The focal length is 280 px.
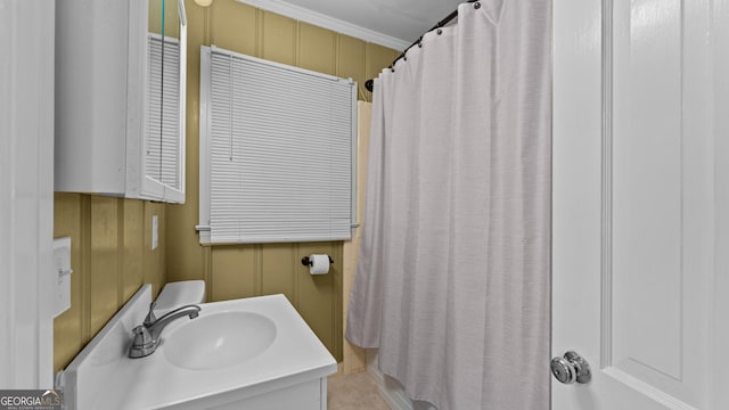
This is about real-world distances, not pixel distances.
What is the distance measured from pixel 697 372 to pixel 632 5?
0.62 meters

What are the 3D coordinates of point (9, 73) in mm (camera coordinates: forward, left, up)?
(260, 326, 121)

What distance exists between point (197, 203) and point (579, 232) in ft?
5.08

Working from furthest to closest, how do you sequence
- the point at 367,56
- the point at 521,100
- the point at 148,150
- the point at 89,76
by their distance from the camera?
the point at 367,56 > the point at 521,100 > the point at 148,150 > the point at 89,76

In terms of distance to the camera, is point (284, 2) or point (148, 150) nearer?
point (148, 150)

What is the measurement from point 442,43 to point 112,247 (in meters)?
1.34

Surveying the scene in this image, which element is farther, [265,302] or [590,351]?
[265,302]

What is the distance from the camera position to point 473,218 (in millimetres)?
1021

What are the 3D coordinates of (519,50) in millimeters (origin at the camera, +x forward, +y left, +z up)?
(864, -475, 472)

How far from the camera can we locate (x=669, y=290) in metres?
0.46

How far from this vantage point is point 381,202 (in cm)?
162

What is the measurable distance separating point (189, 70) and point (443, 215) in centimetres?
144

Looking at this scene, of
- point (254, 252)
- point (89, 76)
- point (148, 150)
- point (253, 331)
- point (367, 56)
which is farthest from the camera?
point (367, 56)

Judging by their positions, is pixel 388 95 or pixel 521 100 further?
pixel 388 95

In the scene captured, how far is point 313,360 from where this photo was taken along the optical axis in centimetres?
81

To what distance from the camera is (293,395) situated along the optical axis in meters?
0.76

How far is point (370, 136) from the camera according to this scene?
1744 mm

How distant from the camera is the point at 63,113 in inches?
14.3

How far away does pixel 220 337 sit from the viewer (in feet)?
3.69

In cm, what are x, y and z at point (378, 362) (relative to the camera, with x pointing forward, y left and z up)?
(154, -8, -86)

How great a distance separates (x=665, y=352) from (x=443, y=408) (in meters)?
0.90

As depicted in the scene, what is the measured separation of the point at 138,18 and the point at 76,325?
0.53 meters

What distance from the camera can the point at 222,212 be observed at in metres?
1.46
